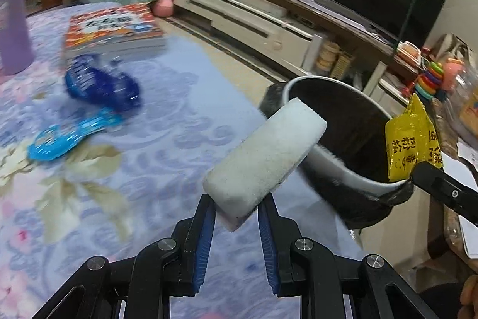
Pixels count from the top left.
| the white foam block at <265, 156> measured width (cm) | 2.8 |
